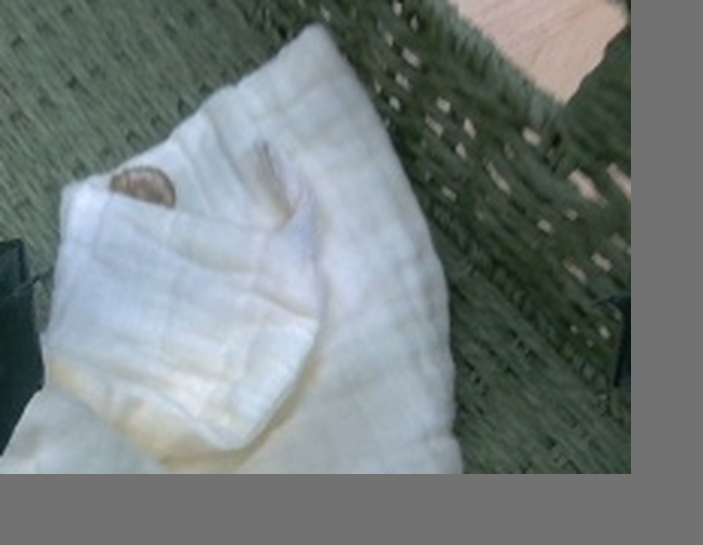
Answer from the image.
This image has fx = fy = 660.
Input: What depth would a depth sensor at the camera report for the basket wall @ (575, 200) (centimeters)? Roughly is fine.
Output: 14 cm
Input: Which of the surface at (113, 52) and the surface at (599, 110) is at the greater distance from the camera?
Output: the surface at (113, 52)
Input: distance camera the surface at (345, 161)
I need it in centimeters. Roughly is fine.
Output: 18 cm
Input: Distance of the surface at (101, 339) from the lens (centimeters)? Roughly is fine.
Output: 17 cm
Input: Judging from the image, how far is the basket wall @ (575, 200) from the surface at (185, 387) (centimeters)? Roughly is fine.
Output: 10 cm
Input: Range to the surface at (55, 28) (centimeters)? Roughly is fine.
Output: 22 cm
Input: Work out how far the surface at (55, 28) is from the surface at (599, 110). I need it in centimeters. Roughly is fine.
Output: 18 cm
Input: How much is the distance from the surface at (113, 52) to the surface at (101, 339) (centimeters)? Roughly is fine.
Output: 10 cm
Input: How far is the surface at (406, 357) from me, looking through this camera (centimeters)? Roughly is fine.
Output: 17 cm
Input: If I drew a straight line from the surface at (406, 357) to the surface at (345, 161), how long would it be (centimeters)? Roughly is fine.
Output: 6 cm
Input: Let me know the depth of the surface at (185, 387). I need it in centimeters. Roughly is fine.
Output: 17 cm
